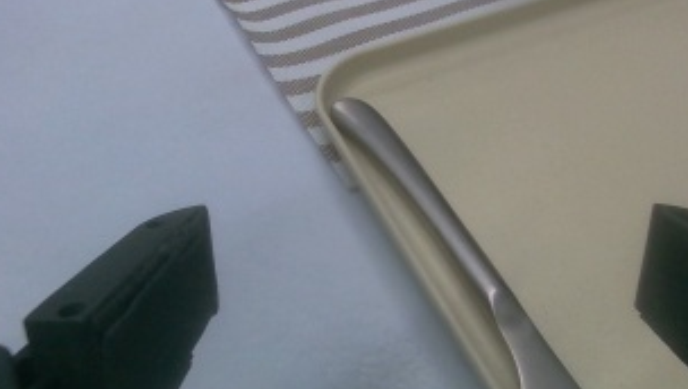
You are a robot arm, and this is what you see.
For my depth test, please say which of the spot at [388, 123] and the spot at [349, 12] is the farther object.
The spot at [349, 12] is the more distant one.
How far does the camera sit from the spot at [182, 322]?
I'd say 8.0 cm.
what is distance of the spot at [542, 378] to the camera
Its depth is about 14.5 cm.
